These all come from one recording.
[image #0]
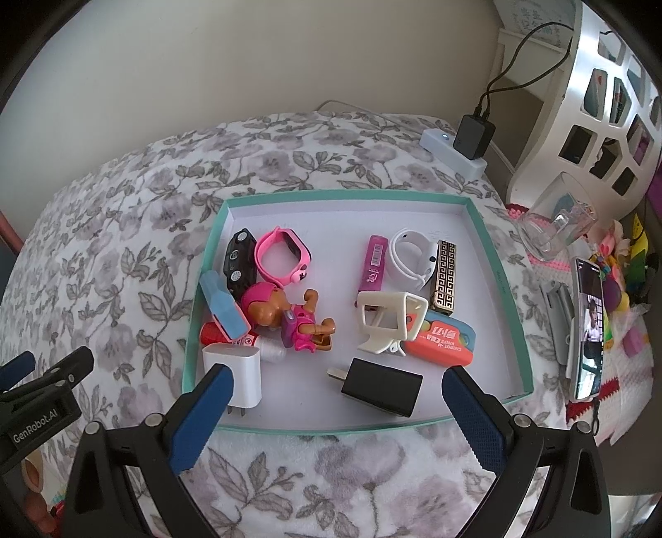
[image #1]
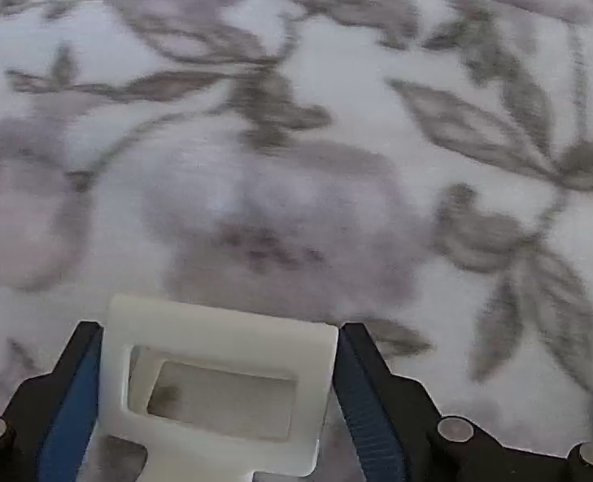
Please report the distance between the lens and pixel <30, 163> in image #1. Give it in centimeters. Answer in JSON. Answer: {"estimate_cm": 14.6}
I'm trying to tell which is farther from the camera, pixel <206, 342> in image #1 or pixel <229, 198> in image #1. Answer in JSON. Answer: {"estimate": "pixel <229, 198> in image #1"}
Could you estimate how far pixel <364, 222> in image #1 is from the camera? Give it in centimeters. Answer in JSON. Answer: {"estimate_cm": 13.3}
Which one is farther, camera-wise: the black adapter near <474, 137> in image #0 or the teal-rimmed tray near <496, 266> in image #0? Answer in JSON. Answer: {"estimate": "black adapter"}
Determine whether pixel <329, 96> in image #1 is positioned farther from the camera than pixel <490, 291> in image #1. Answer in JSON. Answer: {"estimate": true}
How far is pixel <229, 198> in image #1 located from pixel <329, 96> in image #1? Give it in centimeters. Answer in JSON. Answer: {"estimate_cm": 5.0}
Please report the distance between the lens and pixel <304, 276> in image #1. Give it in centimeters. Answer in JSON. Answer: {"estimate_cm": 13.7}
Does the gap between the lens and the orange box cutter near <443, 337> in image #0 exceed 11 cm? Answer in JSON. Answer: {"estimate": true}
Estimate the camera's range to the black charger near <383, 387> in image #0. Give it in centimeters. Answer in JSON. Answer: {"estimate_cm": 15.8}
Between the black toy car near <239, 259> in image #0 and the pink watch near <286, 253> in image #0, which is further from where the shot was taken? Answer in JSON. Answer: {"estimate": "pink watch"}
